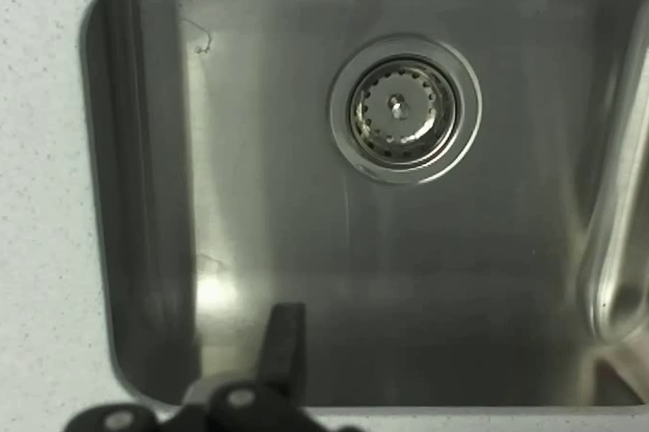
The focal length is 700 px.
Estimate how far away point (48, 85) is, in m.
0.353
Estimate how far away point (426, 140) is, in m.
0.555
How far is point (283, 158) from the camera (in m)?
0.542
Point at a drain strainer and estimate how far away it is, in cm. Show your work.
Location: (406, 96)
Endpoints: (330, 109), (479, 109)
Span in the image = 479 − 330 = 149 px
Actual span ≈ 11.6 cm
Depth = focal length × actual span ÷ span in the image = 700 × 11.6 ÷ 149 = 54.5 cm
